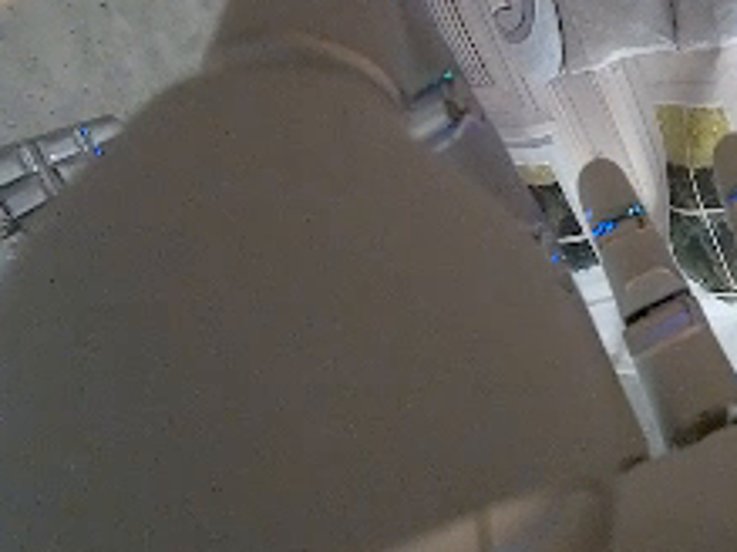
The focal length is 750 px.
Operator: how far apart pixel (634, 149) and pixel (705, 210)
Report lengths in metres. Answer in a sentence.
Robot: That's roughly 0.140 metres.
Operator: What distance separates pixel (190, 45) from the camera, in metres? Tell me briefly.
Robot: 1.040 metres, roughly.
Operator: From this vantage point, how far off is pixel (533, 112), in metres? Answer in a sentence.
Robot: It's 1.013 metres away.
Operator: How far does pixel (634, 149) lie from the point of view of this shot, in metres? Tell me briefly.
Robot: 0.949 metres from the camera.
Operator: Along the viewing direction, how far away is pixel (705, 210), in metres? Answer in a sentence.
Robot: It's 0.852 metres away.
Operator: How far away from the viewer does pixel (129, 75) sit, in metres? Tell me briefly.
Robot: Maybe 1.001 metres.
